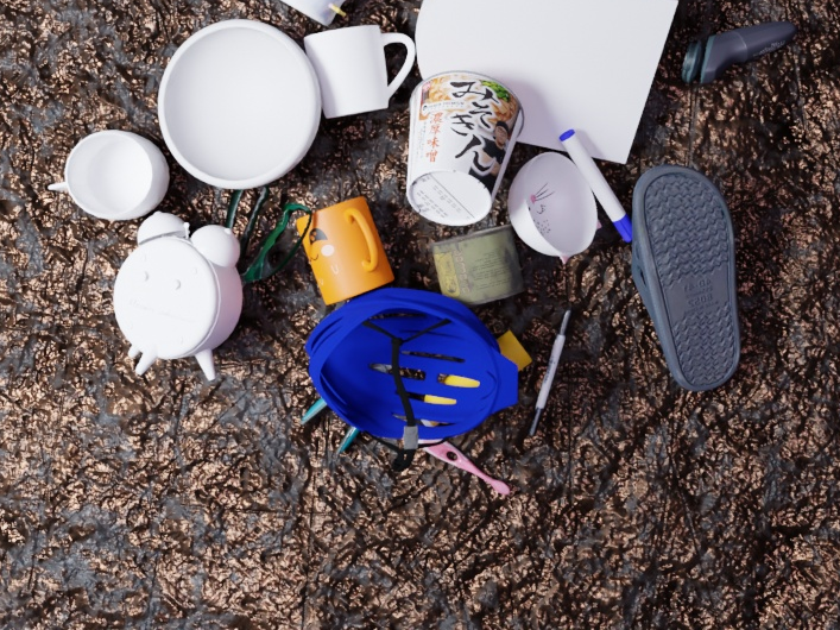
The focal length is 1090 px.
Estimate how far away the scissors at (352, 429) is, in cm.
119.8
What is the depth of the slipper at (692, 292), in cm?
121.3
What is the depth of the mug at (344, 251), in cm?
115.4
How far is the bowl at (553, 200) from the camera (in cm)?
118.9
